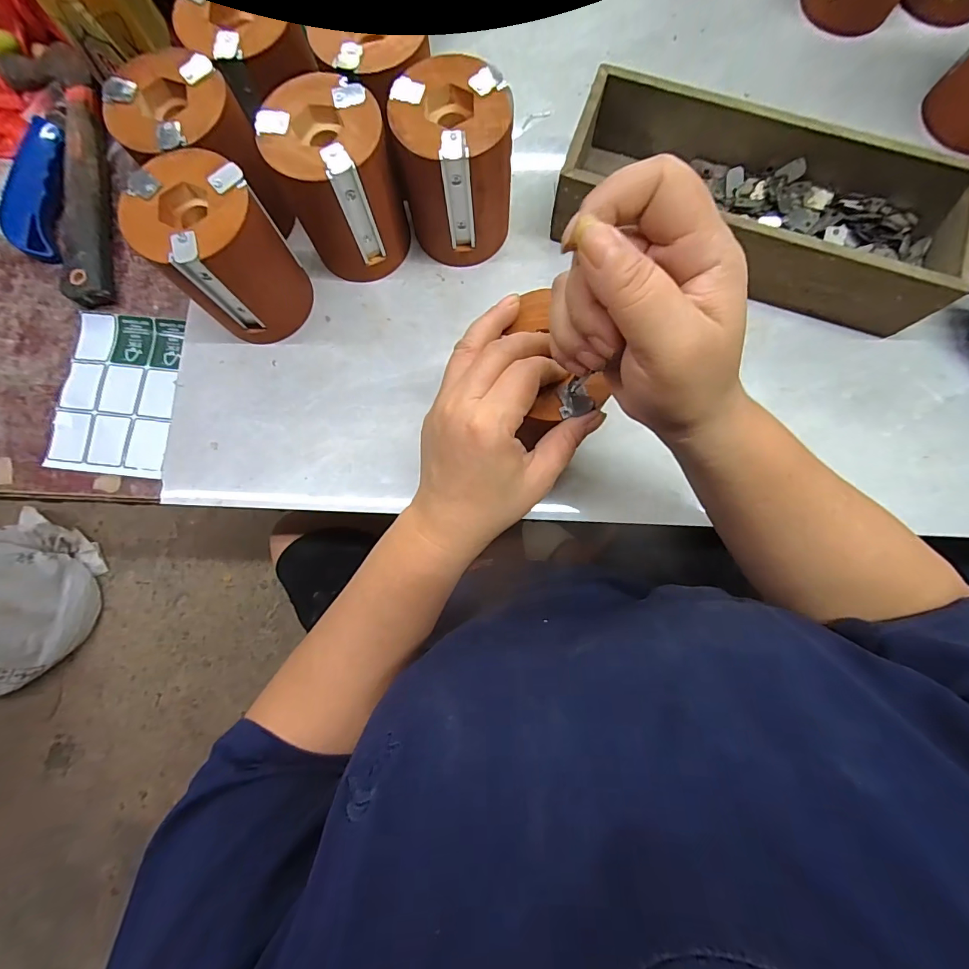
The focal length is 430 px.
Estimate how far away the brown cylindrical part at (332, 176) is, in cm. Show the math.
Edges: (288, 80), (395, 270)
True span ≈ 16.1 cm
Span in the image = √((395 - 288)² + (270 - 80)²) = 218 px
Depth = focal length · true span / span in the image = 430 · 16.1 / 218 = 31.8 cm
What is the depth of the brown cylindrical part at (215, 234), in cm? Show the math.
Edges: (134, 171), (308, 317)
True span ≈ 16.3 cm
Span in the image = √((308 - 134)² + (317 - 171)²) = 227 px
Depth = focal length · true span / span in the image = 430 · 16.3 / 227 = 30.9 cm
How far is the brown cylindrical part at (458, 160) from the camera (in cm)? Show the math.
Edges: (450, 54), (450, 266)
True span ≈ 15.6 cm
Span in the image = 266 - 54 = 212 px
Depth = focal length · true span / span in the image = 430 · 15.6 / 212 = 31.6 cm
